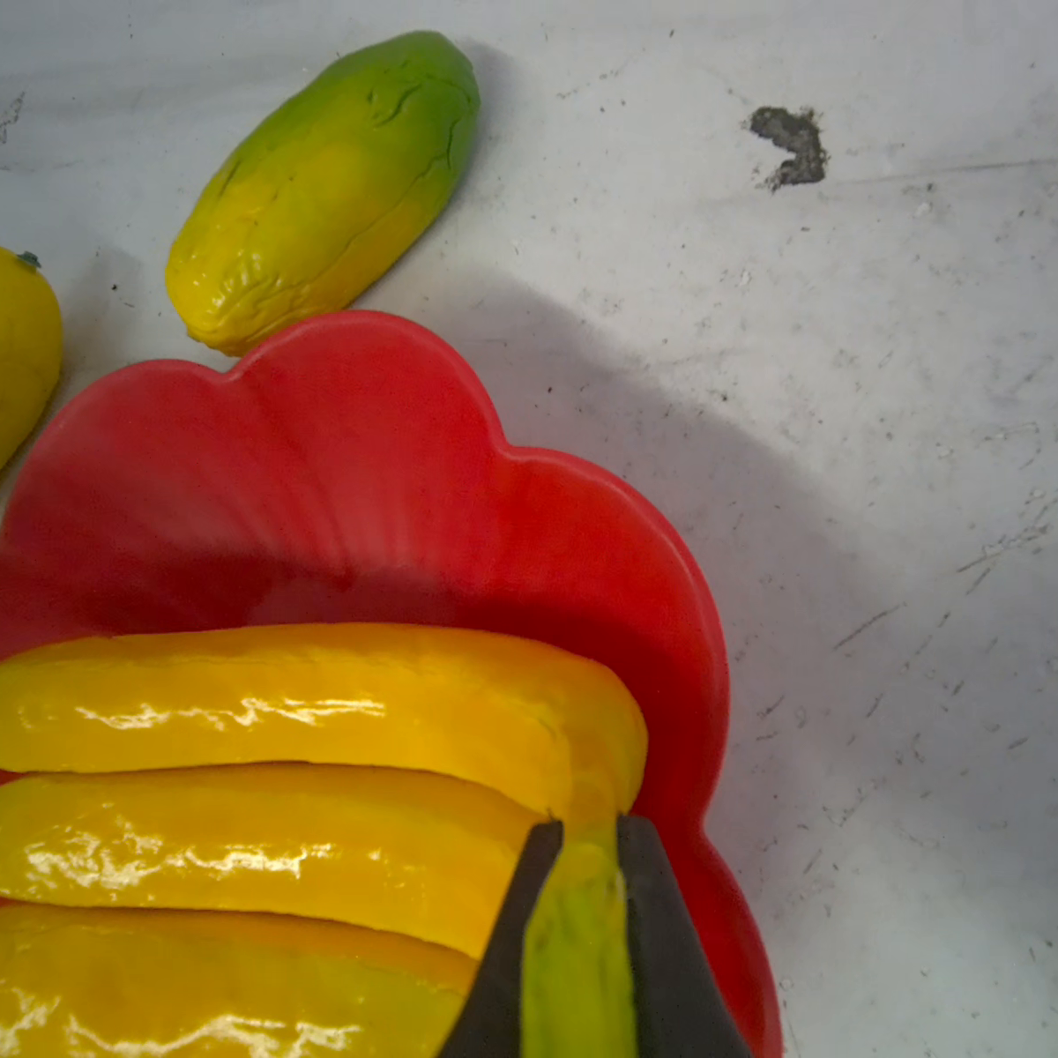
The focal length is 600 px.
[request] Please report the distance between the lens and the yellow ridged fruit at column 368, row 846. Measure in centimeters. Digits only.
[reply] 13.2
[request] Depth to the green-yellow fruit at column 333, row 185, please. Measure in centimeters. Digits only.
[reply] 17.7
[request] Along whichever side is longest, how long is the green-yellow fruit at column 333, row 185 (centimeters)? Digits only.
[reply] 12.0
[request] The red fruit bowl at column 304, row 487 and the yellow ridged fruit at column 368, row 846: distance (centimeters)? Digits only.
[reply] 10.2
